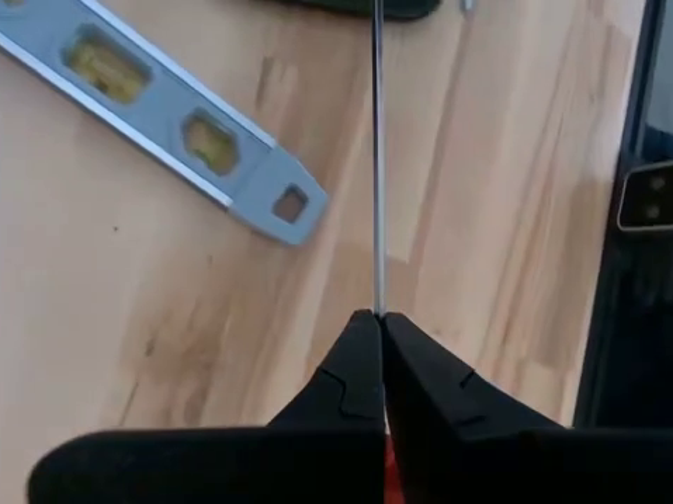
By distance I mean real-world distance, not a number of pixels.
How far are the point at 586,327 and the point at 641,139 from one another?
142 mm

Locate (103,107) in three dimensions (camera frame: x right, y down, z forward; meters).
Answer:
(-0.099, -0.062, 0.195)

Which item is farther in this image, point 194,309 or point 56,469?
point 194,309

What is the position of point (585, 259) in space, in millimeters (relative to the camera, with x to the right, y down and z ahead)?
(165, 5, 298)

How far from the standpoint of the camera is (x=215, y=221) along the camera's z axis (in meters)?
0.22

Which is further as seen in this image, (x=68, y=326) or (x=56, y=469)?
(x=68, y=326)

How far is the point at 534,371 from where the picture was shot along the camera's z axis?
0.28m

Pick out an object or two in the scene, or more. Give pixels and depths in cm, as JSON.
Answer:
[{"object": "table", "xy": [56, 281], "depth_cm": 19.8}, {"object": "screwdriver", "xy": [378, 155], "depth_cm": 24.9}]

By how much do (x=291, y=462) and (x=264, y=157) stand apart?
194 millimetres

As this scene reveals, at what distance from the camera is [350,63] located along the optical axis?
0.25 m

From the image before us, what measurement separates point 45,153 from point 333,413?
19.8 centimetres

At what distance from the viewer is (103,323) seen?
20.3 cm

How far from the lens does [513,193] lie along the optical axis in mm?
281

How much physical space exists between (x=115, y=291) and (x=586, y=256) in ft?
0.93

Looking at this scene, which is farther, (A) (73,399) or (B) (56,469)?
(A) (73,399)

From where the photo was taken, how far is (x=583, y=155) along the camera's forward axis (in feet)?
0.99

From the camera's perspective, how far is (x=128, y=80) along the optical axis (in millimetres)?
202

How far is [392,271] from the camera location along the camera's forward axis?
25.2 cm
